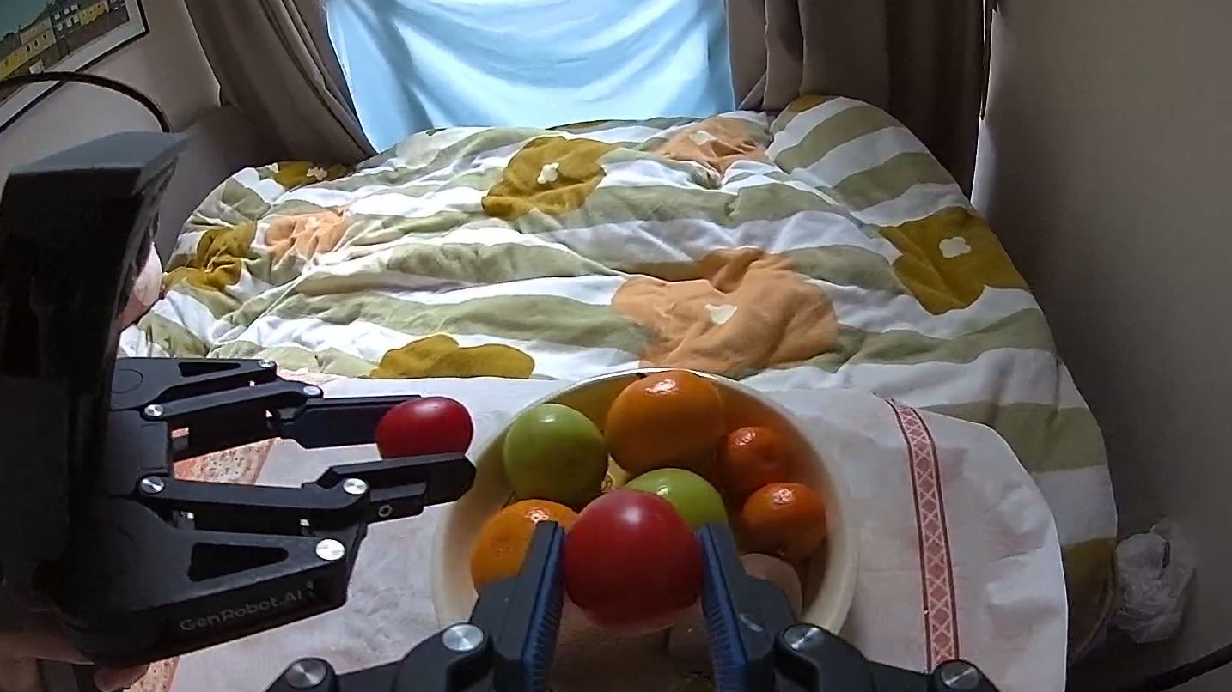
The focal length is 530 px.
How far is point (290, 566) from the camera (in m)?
0.098
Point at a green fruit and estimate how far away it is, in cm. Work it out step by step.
Pixel: (552, 444)
Opposite edges: (502, 444), (606, 463)
Apparent size = √((606 − 502)² + (463 − 444)²) = 106 px
True size ≈ 5.4 cm
Depth = focal length × true size ÷ apparent size = 530 × 5.4 ÷ 106 = 27.0 cm
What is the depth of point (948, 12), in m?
0.754
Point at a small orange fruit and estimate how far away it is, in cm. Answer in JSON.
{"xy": [500, 545], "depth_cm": 21.7}
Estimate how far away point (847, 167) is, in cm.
81.5
